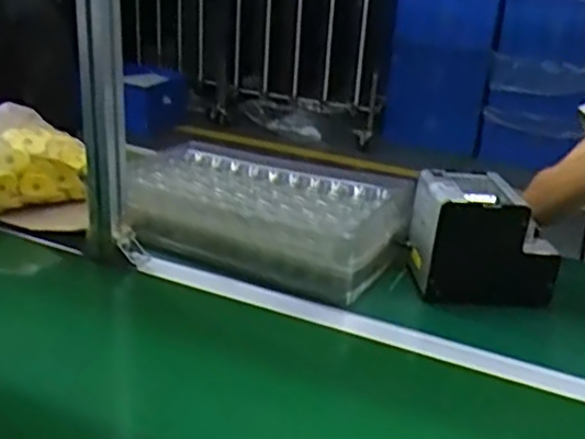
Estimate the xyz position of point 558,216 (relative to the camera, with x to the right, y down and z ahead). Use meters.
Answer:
(0.385, -0.004, 1.045)

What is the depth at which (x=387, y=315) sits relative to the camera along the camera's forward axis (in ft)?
3.169

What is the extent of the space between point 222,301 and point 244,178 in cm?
25.2

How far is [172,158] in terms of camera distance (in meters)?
1.225

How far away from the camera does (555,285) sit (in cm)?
93.9

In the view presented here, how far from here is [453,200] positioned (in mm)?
911

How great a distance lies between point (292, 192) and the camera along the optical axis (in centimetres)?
109.4

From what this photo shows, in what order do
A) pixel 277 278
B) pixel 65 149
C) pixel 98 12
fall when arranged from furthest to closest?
pixel 65 149
pixel 277 278
pixel 98 12

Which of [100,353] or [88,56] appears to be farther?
[100,353]

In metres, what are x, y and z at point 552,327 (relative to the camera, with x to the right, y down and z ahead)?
(0.343, 0.143, 0.951)

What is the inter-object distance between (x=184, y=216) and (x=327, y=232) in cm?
22.3

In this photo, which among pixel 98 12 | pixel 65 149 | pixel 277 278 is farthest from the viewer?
pixel 65 149

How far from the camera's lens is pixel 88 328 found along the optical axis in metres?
1.011

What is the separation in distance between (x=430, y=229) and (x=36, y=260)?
59.8 centimetres

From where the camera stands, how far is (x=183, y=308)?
96.9 cm

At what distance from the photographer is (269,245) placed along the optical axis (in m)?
0.972

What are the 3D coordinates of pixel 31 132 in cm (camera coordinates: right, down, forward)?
(-40.9, -13.7, 109.7)

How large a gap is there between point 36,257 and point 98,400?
0.815ft

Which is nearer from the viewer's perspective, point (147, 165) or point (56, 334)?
point (56, 334)

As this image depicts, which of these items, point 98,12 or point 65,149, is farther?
point 65,149

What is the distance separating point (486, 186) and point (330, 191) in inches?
9.46

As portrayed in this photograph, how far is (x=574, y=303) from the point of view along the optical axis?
3.084 ft

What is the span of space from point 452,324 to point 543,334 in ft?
0.388
